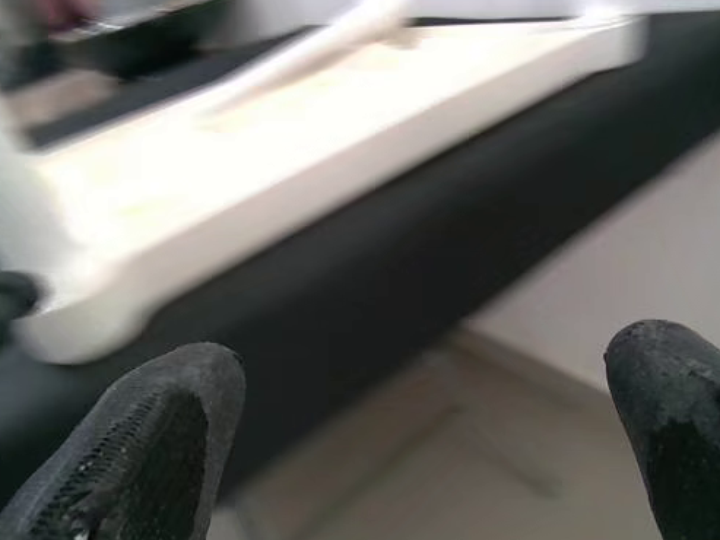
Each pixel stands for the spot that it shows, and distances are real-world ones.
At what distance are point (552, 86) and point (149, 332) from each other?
345 mm

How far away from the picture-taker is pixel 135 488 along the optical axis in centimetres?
6.4

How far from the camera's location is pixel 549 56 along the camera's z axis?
447 mm

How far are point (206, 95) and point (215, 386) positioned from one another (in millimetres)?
576

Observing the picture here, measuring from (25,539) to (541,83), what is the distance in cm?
45.4

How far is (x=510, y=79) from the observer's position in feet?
1.395

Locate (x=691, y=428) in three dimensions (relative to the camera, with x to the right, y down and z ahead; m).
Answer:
(0.042, 0.020, 0.072)

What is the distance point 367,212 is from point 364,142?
47mm

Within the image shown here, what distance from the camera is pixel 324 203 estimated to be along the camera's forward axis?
1.137ft

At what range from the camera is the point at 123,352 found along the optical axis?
277 millimetres

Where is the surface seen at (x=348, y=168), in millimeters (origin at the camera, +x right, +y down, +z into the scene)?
(-7, -60, 355)

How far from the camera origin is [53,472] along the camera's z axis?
64 millimetres

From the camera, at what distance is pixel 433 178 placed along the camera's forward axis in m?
0.368

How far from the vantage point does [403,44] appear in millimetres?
655

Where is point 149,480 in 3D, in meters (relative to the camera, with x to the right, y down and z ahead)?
(-0.024, 0.024, 0.067)

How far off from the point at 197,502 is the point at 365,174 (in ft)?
0.982

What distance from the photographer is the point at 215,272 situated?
31.3 centimetres
